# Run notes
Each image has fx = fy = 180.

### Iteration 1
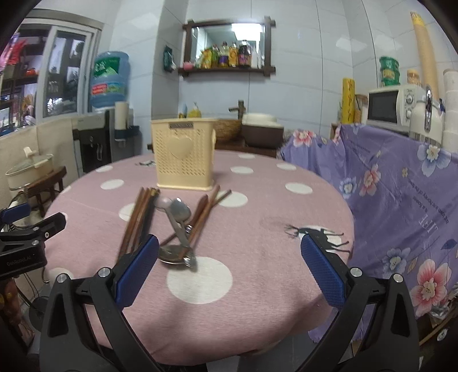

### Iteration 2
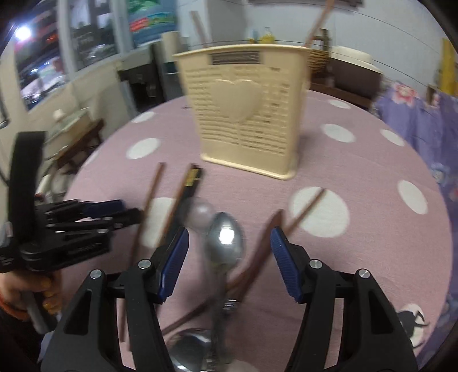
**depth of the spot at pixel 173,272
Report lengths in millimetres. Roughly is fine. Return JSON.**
{"value_mm": 76}

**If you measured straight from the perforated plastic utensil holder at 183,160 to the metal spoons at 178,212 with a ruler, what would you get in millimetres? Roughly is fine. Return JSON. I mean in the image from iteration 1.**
{"value_mm": 133}

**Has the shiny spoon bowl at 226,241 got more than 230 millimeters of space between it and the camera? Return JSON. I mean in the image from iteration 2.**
{"value": false}

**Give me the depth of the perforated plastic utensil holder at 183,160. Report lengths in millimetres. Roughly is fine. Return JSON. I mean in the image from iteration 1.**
{"value_mm": 367}

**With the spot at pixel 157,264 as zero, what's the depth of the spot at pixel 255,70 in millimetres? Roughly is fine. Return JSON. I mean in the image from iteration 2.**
{"value_mm": 63}

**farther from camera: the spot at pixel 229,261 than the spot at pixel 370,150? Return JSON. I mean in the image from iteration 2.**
{"value": false}

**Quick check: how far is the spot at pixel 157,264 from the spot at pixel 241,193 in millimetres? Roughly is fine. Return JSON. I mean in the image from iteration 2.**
{"value_mm": 149}

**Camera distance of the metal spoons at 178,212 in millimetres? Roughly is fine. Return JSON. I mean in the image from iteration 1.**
{"value_mm": 277}

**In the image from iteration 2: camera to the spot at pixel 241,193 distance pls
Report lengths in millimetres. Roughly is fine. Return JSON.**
{"value_mm": 211}

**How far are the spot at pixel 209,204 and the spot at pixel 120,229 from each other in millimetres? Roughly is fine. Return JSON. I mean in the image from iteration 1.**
{"value_mm": 160}

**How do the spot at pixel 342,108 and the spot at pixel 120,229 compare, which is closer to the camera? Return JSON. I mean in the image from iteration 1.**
{"value": "spot at pixel 120,229"}

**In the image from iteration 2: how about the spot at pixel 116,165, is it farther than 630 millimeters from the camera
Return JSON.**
{"value": false}

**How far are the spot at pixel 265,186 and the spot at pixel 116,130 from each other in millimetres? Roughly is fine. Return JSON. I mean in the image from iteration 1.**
{"value_mm": 925}

